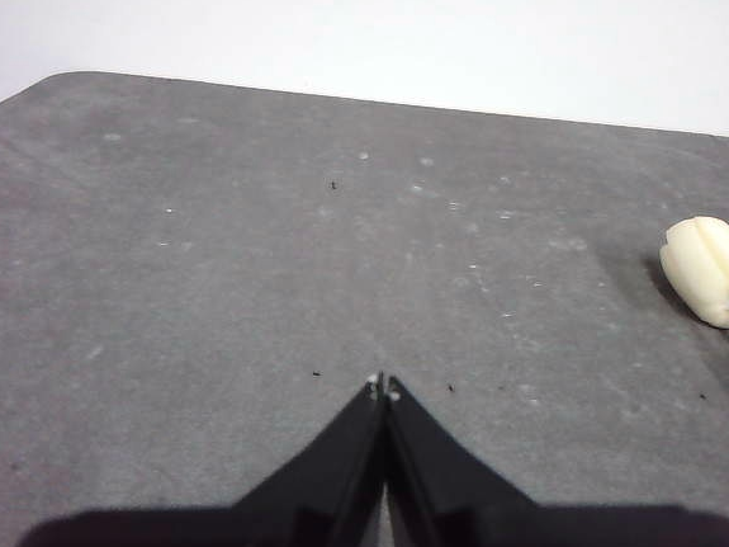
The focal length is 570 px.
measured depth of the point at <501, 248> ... 437mm
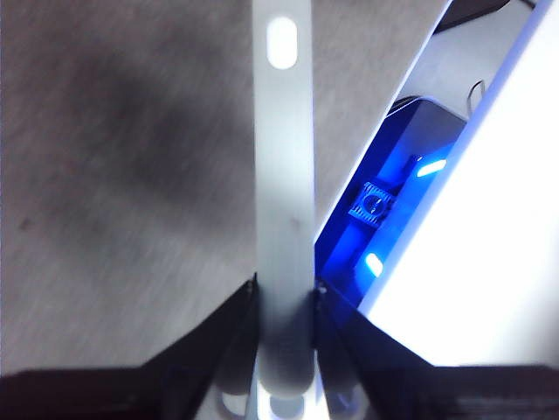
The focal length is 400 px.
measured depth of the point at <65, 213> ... 233mm
